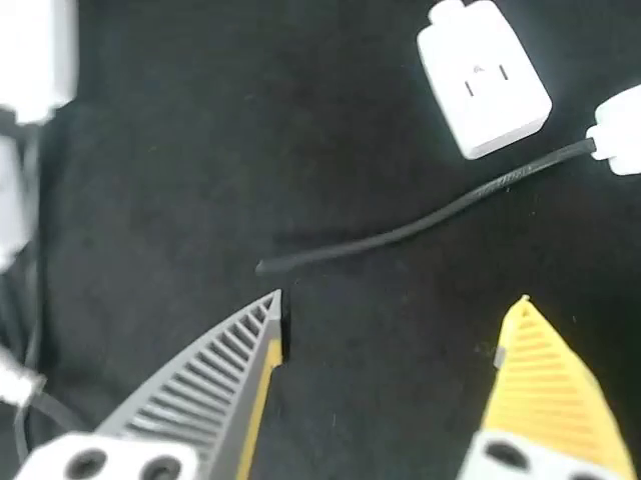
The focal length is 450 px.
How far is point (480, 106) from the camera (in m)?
0.163
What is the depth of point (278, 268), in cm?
19.4
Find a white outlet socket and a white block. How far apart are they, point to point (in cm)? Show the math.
White outlet socket: at (483, 79), depth ≈ 16.2 cm
White block: at (623, 129), depth ≈ 15.8 cm
Gap across the image ≈ 5.1 cm
Depth gap = 16.2 − 15.8 = 0.4 cm
Total distance = √(gap across the image² + depth gap²) = √(5.1² + 0.4²) = 5.1 cm
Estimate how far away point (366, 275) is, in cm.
18.8
